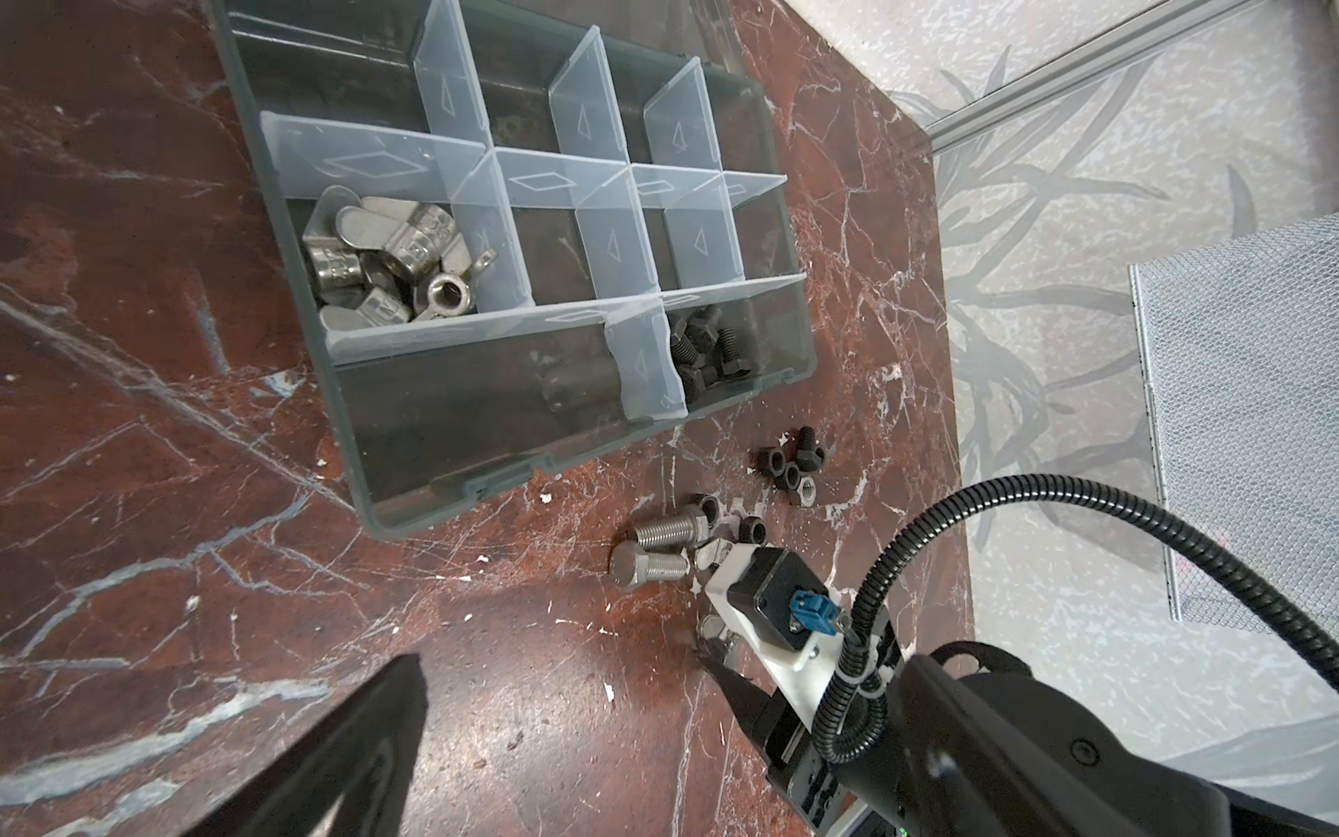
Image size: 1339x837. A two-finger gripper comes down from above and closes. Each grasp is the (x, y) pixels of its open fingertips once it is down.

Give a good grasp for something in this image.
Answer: [[777, 499], [801, 443]]

